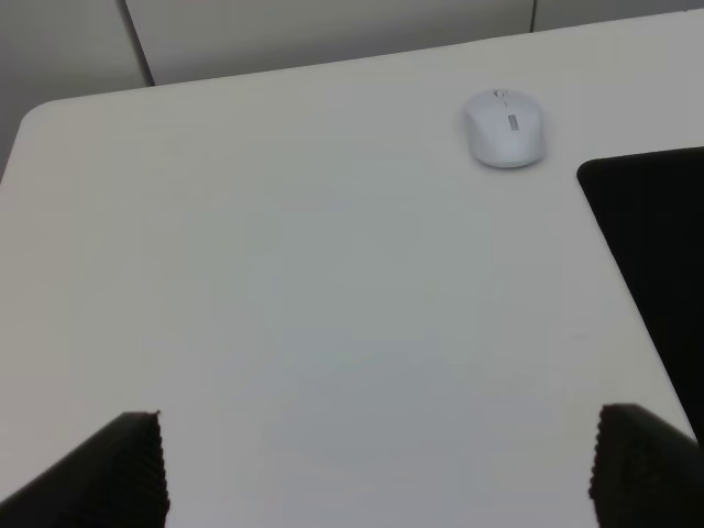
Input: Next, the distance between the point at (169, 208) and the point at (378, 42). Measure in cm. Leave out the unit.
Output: 29.7
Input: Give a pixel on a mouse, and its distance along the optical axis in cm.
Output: (505, 129), 55.7 cm
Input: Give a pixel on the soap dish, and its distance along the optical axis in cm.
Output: not in frame
